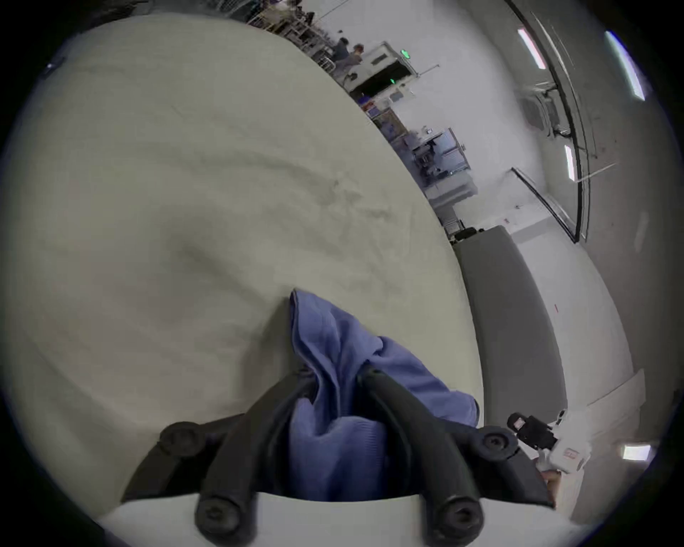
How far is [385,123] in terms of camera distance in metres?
4.969

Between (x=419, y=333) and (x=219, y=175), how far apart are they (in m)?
0.365

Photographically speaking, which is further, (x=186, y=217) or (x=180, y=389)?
(x=186, y=217)

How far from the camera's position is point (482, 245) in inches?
53.01

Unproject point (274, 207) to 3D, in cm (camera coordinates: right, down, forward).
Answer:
(-6.2, -6.2, 17.2)

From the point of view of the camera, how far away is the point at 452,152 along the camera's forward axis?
6.000 m

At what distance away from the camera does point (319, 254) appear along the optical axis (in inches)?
7.86

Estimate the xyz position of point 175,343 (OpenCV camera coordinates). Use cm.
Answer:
(-9.3, 3.8, 8.3)

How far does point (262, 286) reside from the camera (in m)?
0.140

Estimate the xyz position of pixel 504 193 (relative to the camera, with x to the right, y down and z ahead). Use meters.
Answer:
(6.675, -3.341, 6.151)

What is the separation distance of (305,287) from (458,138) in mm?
8015

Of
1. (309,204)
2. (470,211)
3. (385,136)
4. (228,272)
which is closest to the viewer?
(228,272)

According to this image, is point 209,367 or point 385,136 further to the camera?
point 385,136

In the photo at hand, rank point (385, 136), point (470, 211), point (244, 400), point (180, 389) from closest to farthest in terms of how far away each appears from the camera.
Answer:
point (180, 389), point (244, 400), point (385, 136), point (470, 211)

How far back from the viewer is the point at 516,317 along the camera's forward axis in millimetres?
905

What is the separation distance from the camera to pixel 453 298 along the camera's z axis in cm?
74.0

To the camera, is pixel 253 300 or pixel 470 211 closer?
pixel 253 300

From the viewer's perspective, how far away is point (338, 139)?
37.5 cm

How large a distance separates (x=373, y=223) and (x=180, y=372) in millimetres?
326

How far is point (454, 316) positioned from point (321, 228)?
625 mm

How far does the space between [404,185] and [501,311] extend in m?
0.984

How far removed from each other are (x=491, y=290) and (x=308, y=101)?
1.426m

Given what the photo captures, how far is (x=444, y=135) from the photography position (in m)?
5.574
